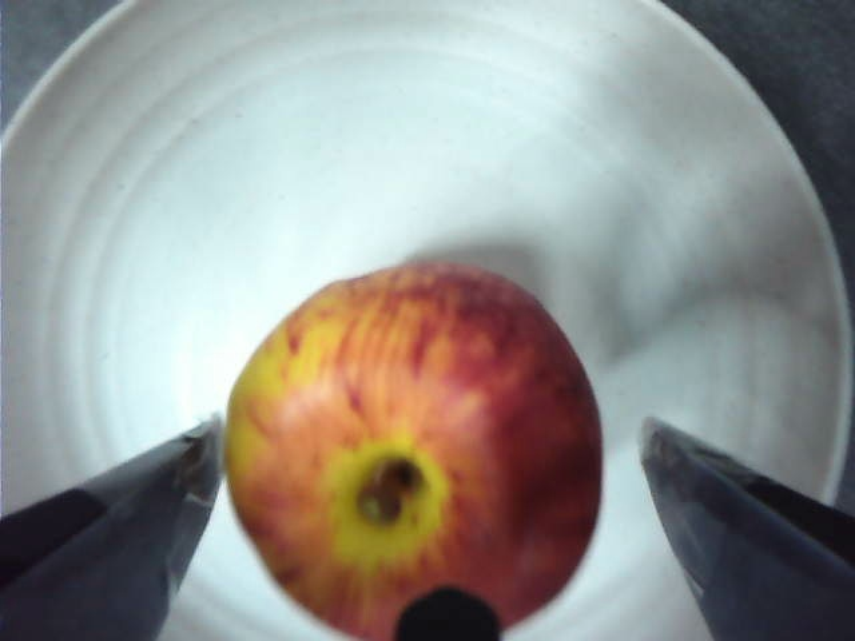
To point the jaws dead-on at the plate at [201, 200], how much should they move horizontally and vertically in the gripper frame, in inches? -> left: 2.4 inches, up: 1.7 inches
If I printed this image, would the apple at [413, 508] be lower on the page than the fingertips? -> yes
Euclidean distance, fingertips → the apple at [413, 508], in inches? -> 1.5 inches
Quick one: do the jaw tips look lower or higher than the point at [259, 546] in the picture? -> higher
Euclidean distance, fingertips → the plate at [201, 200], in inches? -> 3.5 inches
